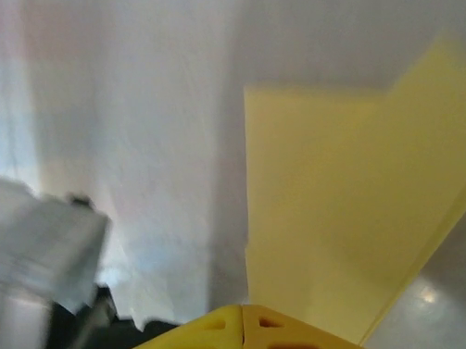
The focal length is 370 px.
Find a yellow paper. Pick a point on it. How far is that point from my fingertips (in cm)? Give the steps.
Where the fingertips would meet: pixel (243, 326), depth ≈ 9.3 cm
Yellow paper: pixel (347, 233), depth ≈ 11.0 cm
Forward = object depth - fingertip depth = 11.0 - 9.3 = 1.7 cm
Right of the fingertips ≈ 3.2 cm
Down from the fingertips ≈ -2.2 cm
Distance = sqrt(forward^2 + right^2 + down^2) = sqrt(1.7^2 + 3.2^2 + (-2.2)^2) = 4.2 cm
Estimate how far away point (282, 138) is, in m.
0.12
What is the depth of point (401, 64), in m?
0.09
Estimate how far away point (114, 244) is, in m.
0.25
